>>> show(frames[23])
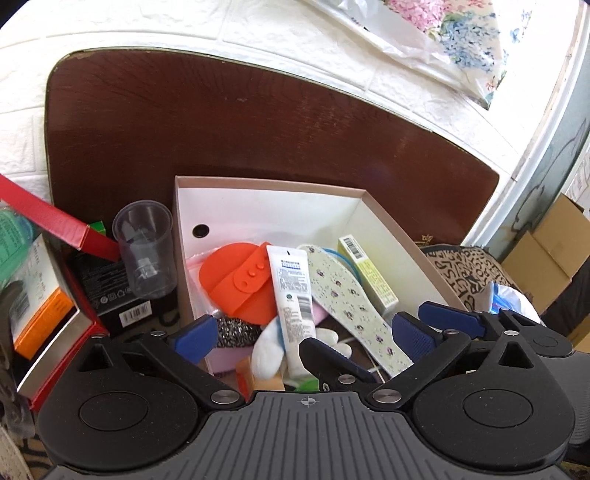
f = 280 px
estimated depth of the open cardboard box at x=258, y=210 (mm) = 334
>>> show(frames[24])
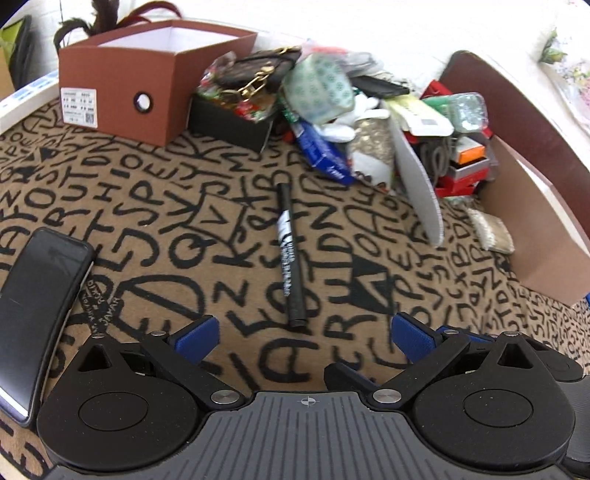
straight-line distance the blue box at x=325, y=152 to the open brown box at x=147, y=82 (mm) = 206
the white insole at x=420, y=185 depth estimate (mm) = 292
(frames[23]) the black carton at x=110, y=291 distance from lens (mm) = 214
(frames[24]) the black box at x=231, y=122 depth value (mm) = 279
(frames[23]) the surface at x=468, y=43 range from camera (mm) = 253
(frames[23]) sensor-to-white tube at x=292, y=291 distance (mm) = 263
